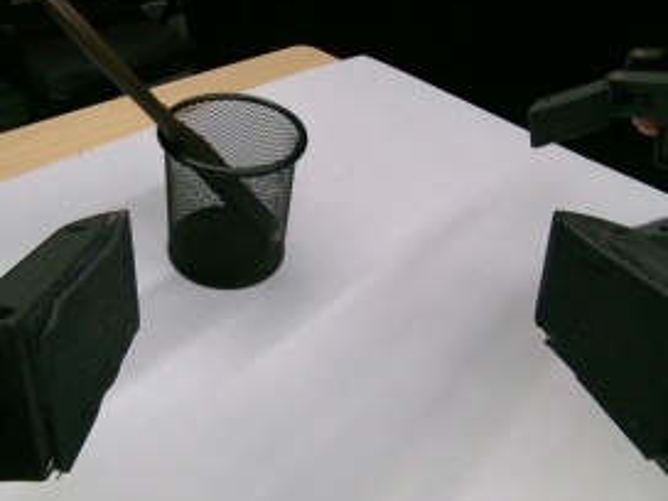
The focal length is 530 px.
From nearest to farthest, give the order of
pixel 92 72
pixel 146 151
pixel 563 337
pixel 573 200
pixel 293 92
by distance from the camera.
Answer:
pixel 563 337 < pixel 146 151 < pixel 573 200 < pixel 293 92 < pixel 92 72

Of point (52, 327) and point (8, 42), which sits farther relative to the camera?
point (8, 42)

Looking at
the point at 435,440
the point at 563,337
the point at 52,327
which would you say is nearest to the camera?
the point at 52,327

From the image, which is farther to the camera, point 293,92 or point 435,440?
point 293,92

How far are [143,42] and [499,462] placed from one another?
3.638ft

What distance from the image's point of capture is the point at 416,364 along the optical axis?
0.337 meters

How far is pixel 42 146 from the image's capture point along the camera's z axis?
1.534 ft

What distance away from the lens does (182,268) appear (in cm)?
35.3

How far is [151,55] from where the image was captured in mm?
1096

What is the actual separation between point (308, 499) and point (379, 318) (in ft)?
0.428

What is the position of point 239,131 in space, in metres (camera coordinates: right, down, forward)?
(-0.065, -0.081, 0.358)

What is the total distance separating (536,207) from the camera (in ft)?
1.596

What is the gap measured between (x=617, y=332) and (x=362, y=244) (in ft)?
1.073

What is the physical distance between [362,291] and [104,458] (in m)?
0.192

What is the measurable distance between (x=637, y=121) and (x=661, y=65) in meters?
0.033

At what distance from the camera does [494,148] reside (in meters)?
0.555

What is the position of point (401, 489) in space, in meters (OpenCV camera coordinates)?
(0.034, 0.123, 0.277)

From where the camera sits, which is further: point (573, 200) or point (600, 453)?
point (573, 200)

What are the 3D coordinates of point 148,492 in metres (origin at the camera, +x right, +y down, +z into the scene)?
(-0.090, 0.117, 0.253)

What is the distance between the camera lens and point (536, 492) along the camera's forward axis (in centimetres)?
28.9

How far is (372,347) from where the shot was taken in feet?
1.121

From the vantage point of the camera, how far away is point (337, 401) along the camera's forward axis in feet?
1.013
